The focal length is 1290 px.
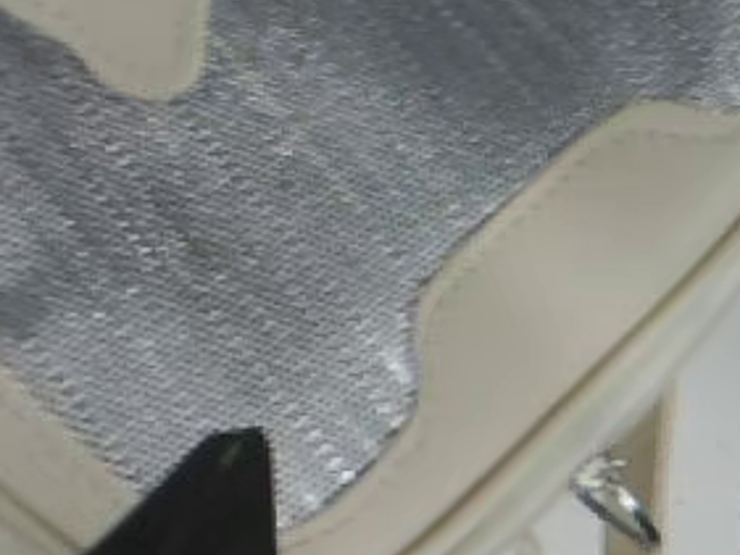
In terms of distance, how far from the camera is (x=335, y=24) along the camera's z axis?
0.191 meters

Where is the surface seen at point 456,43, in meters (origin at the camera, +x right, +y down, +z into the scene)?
(0.013, -0.035, 0.193)

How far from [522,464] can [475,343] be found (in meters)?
0.018

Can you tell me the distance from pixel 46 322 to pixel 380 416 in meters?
0.046

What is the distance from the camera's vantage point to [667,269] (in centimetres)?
19.1

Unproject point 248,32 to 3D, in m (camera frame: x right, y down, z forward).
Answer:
(-0.018, -0.036, 0.189)

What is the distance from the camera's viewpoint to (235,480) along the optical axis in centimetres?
10.8

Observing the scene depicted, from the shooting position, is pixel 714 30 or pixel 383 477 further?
pixel 714 30

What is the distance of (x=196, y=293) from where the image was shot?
18.1cm

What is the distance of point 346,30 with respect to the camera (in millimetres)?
191

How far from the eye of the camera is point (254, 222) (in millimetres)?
184

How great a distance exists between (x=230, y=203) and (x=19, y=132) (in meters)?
0.030

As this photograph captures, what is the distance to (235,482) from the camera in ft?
0.351

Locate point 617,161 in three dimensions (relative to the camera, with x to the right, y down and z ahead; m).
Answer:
(0.037, -0.017, 0.193)

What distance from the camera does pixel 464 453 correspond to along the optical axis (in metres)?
0.176

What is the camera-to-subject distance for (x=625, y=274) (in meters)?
0.190

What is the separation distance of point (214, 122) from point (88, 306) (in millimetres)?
31

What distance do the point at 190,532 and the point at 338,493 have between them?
0.248 ft
